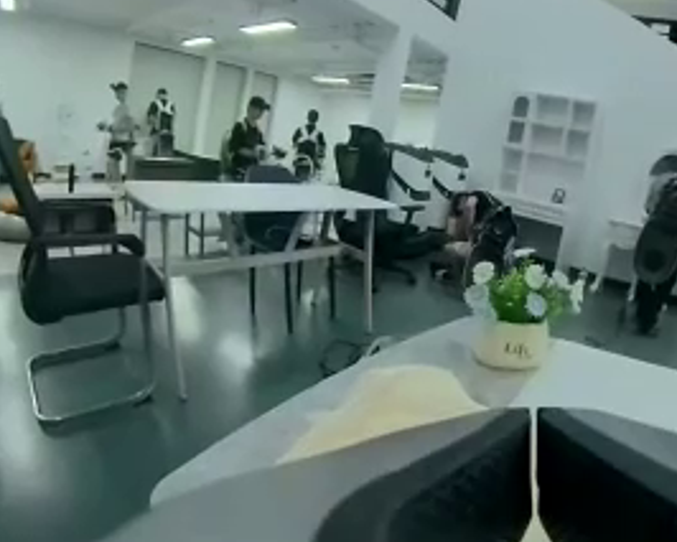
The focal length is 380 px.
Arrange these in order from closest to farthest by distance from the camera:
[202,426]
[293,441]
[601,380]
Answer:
[293,441]
[601,380]
[202,426]

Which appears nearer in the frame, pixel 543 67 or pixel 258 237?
pixel 258 237

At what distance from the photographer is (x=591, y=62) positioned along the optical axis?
304.9 centimetres

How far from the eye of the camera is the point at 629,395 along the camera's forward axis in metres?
0.464

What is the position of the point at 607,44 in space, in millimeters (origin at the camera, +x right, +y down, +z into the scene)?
(2567, -2415, 2890)

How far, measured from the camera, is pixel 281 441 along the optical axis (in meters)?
0.435

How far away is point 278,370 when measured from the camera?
6.351ft

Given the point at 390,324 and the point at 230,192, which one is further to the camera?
the point at 390,324

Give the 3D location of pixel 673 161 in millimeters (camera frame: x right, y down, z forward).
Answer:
(3053, -1025, 2578)

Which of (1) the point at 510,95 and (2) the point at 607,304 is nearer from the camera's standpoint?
(2) the point at 607,304

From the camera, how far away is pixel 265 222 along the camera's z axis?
242.5 centimetres

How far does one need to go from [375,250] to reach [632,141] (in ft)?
9.107

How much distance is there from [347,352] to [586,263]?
2.839m

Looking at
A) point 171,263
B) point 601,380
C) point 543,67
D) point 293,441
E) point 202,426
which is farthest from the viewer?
point 543,67

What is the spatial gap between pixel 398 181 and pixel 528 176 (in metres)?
1.484

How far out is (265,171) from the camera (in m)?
2.462

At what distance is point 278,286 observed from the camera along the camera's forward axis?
9.630 ft

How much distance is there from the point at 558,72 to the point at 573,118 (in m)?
0.612

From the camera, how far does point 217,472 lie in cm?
39.0

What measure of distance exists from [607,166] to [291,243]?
10.386 feet

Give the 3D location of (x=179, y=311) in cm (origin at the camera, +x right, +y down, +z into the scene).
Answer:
(-93.9, 24.2, 246.9)

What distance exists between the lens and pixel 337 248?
236.7 centimetres

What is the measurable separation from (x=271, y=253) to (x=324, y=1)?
3.363 metres
